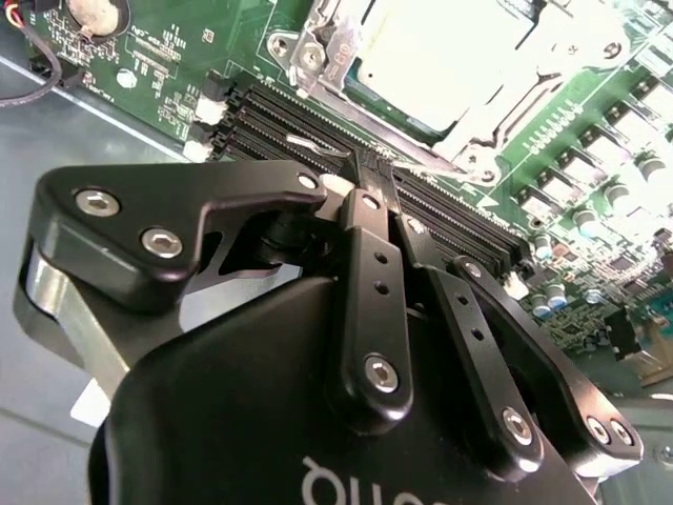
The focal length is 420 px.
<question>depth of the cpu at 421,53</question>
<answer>roughly 137 millimetres</answer>
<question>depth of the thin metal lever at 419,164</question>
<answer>roughly 173 millimetres</answer>
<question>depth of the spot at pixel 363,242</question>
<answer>roughly 101 millimetres</answer>
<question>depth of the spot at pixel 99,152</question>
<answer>roughly 169 millimetres</answer>
